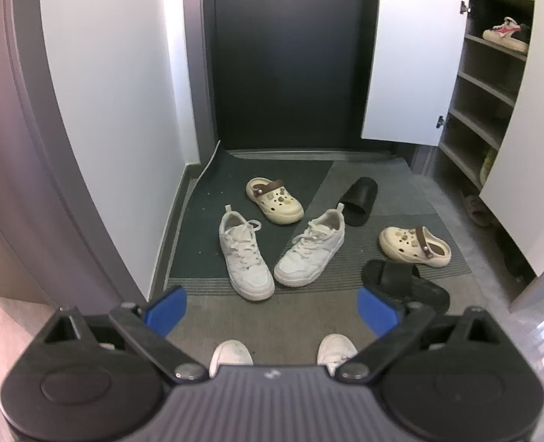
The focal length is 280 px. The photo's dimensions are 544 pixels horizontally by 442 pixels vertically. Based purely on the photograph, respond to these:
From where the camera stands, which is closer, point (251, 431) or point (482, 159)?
point (251, 431)

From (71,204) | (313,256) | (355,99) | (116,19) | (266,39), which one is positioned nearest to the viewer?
(71,204)

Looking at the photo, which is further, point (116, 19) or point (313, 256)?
point (313, 256)

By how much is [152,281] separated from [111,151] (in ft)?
1.184

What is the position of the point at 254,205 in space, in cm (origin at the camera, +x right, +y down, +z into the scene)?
(-6.3, -5.4, 99.7)

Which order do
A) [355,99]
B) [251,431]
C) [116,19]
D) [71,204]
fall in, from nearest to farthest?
[251,431], [71,204], [116,19], [355,99]

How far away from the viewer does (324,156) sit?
1.275 m

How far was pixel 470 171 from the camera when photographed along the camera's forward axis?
887 millimetres

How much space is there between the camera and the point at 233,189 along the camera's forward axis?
106.6 cm

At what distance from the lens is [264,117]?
3.899ft

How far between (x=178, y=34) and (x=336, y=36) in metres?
0.625

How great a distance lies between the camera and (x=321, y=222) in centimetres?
82.3

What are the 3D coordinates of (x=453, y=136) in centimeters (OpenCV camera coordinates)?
(81.9, -38.7, 102.5)

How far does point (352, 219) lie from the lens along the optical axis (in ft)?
3.071

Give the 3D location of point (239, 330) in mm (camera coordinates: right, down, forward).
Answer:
(-81, 271, 653)

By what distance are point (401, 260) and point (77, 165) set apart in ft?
2.791

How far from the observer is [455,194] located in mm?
1088

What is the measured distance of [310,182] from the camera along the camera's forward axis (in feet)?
3.657

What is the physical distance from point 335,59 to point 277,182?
0.613 m

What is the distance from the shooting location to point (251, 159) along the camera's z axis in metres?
1.233

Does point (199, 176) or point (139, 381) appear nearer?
point (139, 381)

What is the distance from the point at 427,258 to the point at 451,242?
206mm

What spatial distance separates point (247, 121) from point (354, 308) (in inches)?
35.65
